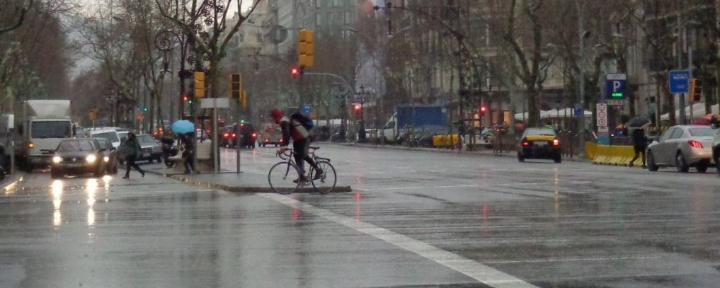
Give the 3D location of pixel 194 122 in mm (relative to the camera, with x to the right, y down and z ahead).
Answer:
(-5797, -768, 43237)

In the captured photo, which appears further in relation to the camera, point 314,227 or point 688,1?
point 688,1

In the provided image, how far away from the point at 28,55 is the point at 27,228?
63462 millimetres

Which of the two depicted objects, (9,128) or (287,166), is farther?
(9,128)

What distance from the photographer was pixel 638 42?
2928 inches

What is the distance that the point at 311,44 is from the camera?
110 ft

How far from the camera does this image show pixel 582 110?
5625 cm

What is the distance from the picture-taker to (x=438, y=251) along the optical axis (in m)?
13.5

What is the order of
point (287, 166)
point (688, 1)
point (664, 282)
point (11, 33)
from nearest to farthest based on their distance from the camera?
point (664, 282)
point (287, 166)
point (688, 1)
point (11, 33)

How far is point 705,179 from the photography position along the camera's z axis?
97.5ft

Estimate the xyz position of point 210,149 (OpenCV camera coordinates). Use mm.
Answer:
(-5148, 195, 42596)

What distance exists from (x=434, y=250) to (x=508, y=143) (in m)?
57.7

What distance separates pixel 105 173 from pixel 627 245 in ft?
108

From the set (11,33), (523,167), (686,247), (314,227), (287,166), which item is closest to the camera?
(686,247)

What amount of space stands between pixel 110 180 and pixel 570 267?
2715 centimetres

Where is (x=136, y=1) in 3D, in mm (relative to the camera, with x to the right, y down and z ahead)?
(-12138, -7745, 67175)

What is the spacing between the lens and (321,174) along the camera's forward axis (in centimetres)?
2581

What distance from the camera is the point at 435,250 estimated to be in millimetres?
13614

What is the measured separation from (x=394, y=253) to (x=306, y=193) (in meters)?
12.5

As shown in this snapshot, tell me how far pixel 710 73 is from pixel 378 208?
2118 inches

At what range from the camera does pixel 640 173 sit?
36.3 metres

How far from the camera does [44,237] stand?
52.3 feet

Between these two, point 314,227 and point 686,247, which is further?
point 314,227
